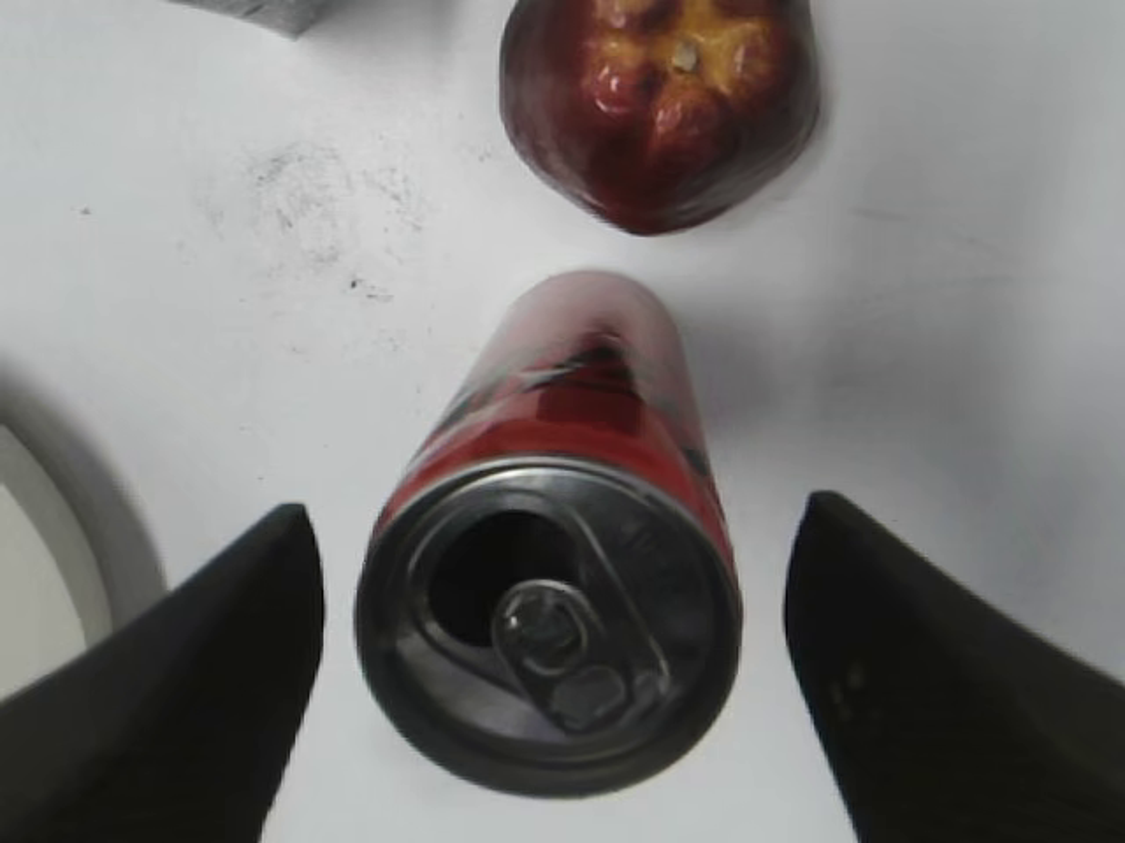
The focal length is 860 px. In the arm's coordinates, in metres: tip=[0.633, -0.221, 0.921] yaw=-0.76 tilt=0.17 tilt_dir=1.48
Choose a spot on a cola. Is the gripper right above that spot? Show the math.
Cola: pixel (554, 606)
Where the gripper would land: (557, 570)
Offset right in the image ≈ 0.000 m
Offset up in the image ≈ -0.004 m
Image right, in the arm's axes = (cos(yaw), sin(yaw)) = (cos(-0.76), sin(-0.76)) = (0.725, -0.689)
Image up, in the arm's axes = (-sin(yaw), cos(yaw)) = (0.689, 0.725)
Move = offset right × image right + offset up × image up = 0.000 × (0.725, -0.689) + (-0.004) × (0.689, 0.725) = (-0.003, -0.003) m
Target = tip + move = (0.633, -0.221) + (-0.003, -0.003) = (0.630, -0.224) m
Length of the move = √((-0.003)² + (-0.003)²) = 0.004 m
Lined up (within 0.02 m)? 0.004 < 0.02, so yes
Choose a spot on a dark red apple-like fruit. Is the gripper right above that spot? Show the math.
Dark red apple-like fruit: pixel (660, 97)
Where the gripper would land: (557, 570)
Offset right in the image ≈ 0.014 m
Offset up in the image ≈ 0.064 m
Image right, in the arm's axes = (cos(yaw), sin(yaw)) = (cos(-0.76), sin(-0.76)) = (0.725, -0.689)
Image up, in the arm's axes = (-sin(yaw), cos(yaw)) = (0.689, 0.725)
Move = offset right × image right + offset up × image up = 0.014 × (0.725, -0.689) + 0.064 × (0.689, 0.725) = (0.054, 0.037) m
Target = tip + move = (0.633, -0.221) + (0.054, 0.037) = (0.687, -0.184) m
Length of the move = √(0.054² + 0.037²) = 0.065 m
Lined up (within 0.02 m)? 0.065 ≥ 0.02, so no
